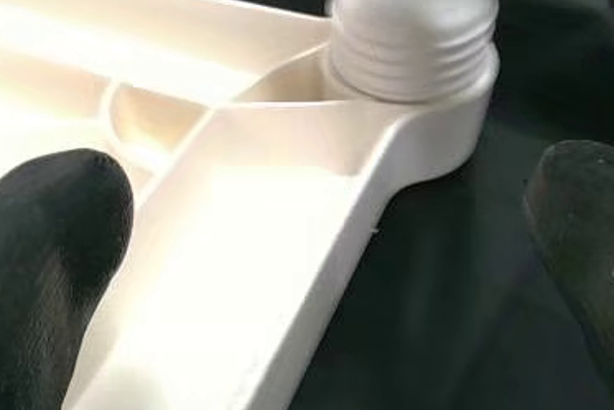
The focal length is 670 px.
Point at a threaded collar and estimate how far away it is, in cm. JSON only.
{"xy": [415, 41], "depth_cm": 16.8}
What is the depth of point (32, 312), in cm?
6.7
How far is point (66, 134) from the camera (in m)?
0.214
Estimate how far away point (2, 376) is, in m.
0.061
